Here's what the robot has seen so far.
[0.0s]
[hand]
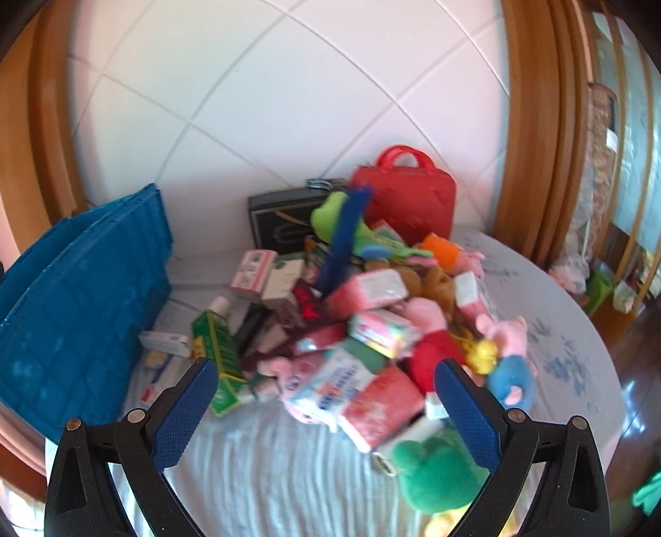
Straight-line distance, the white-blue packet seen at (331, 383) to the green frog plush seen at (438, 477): 18.2 centimeters.
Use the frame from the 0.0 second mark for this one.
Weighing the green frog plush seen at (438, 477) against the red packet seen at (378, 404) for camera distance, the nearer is the green frog plush.
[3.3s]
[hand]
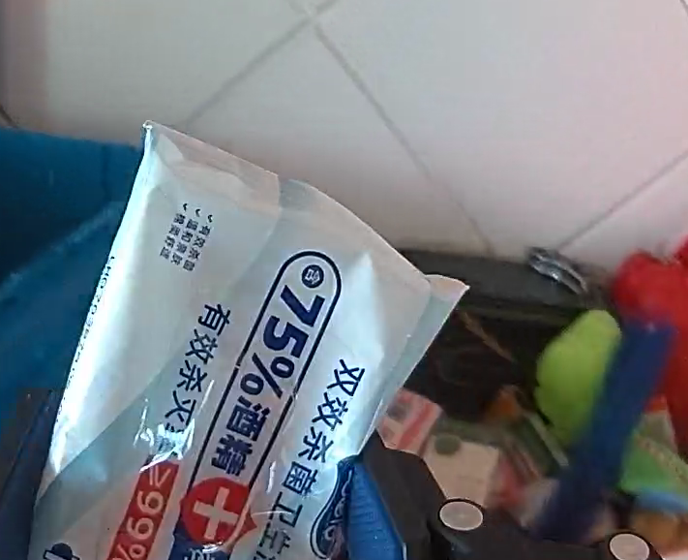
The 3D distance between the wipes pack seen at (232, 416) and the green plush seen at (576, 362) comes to 55.4 centimeters.
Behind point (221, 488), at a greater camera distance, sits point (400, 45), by 57.3 centimeters.
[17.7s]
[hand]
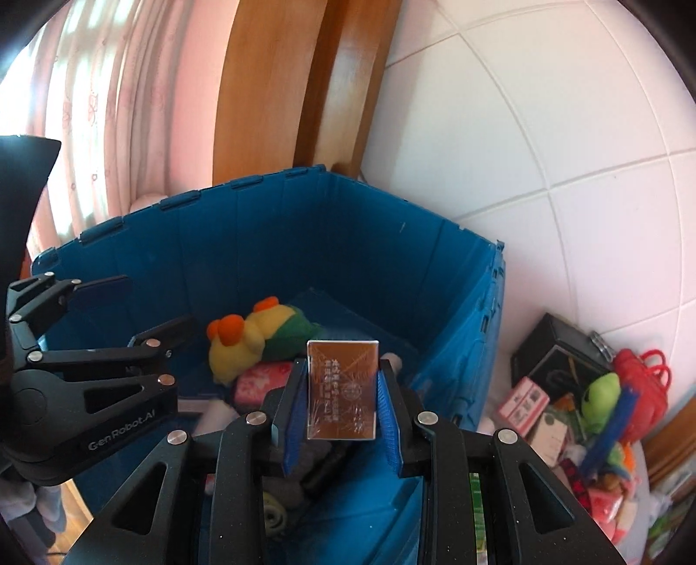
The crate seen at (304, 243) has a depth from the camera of 57.3 centimeters.
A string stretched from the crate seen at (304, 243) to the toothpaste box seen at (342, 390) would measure 49.8 centimeters.
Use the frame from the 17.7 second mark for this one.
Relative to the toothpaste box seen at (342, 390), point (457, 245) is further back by 34.5 centimeters.
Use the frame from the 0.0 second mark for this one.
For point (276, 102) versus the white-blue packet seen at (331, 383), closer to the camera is the white-blue packet seen at (331, 383).
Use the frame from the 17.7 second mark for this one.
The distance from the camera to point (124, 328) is 28.1 centimeters.
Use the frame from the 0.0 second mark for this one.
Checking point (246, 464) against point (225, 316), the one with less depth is point (246, 464).
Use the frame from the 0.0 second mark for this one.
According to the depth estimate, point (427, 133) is 72.3 centimeters from the camera.
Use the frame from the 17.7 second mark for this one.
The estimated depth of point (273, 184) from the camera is 42.3 centimeters.
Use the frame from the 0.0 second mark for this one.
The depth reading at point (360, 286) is 36.9 centimeters.
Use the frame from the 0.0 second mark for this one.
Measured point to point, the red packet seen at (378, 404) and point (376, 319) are 12.2 centimeters apart.
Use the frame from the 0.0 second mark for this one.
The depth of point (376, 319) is 36.8 centimeters.
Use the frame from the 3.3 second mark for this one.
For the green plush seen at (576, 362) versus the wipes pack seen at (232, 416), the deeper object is the green plush.
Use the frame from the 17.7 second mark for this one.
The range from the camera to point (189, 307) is 37.9 centimeters.
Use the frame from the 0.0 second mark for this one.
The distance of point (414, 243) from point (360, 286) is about 39.4 centimeters.
